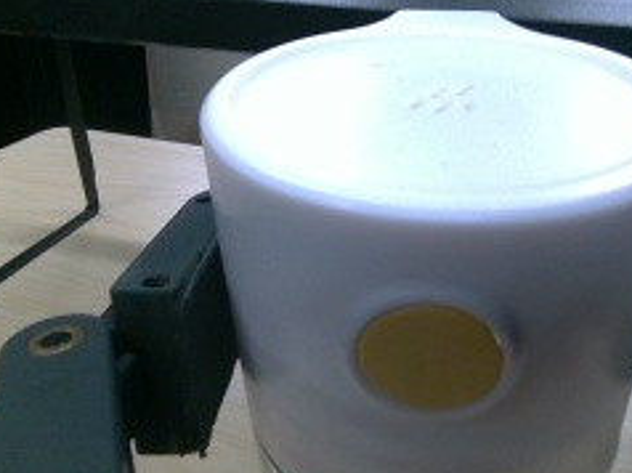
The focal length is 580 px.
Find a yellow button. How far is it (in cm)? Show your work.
Location: (426, 349)
Edge pixels: (357, 357), (503, 357)
Span in the image = 503 − 357 = 146 px
True span ≈ 1.5 cm
Distance from the camera = focal length × true span ÷ span in the image = 580 × 1.5 ÷ 146 = 6.0 cm
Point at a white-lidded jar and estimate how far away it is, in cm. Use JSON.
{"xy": [452, 155], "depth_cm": 6.0}
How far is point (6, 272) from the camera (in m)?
0.405
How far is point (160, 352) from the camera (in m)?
0.069
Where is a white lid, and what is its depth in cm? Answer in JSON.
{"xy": [436, 112], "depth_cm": 6.9}
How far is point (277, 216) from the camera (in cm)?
5.9
